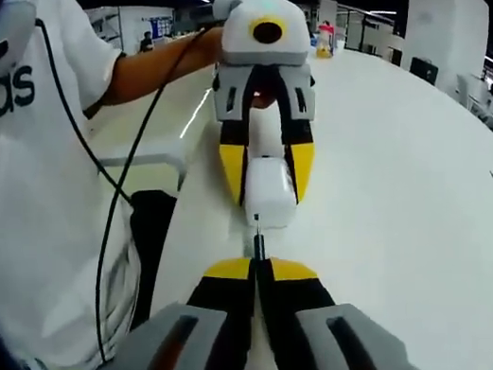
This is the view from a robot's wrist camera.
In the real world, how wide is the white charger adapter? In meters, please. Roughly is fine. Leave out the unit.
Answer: 0.04
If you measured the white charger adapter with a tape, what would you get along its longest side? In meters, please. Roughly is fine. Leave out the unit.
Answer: 0.05
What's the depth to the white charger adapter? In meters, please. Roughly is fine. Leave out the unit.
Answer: 0.14
